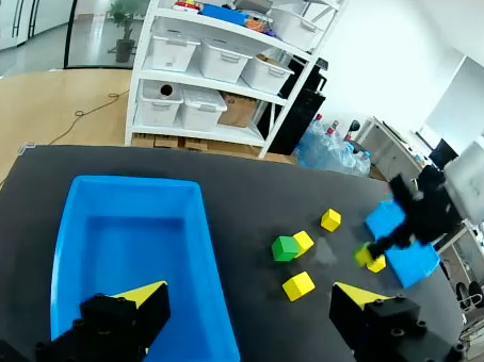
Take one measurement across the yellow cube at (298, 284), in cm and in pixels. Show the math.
Physical size ≈ 4.3 cm
Edge pixels: (285, 293), (310, 278)
Apparent size = sqrt((310 - 285)^2 + (293 - 278)^2) = 29 px
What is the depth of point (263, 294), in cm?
30.2
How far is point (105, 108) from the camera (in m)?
1.490
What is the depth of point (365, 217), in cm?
56.3
